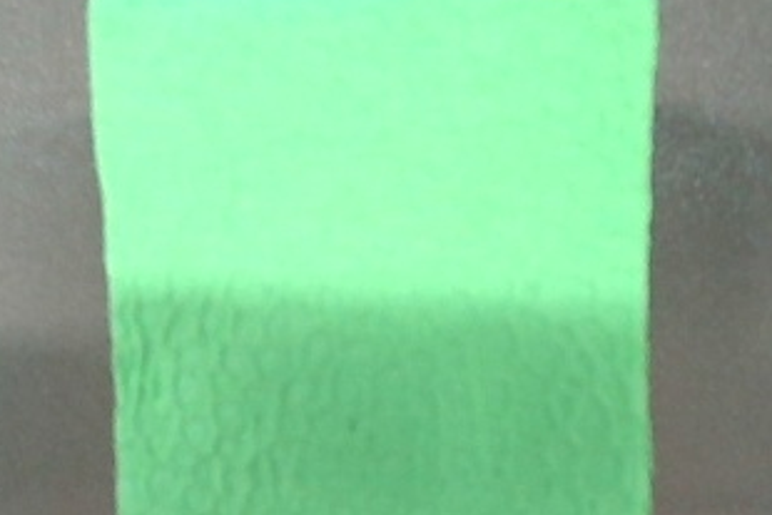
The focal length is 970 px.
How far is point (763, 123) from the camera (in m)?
0.153
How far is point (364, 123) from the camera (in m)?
0.091
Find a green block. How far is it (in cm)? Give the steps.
Location: (374, 180)
Edges: (108, 261), (646, 261)
Size in pixels = 646 - 108 = 538 px
Actual size ≈ 5.2 cm
Depth = focal length * actual size / size in pixels = 970 * 5.2 / 538 = 9.4 cm
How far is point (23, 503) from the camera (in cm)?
16.4
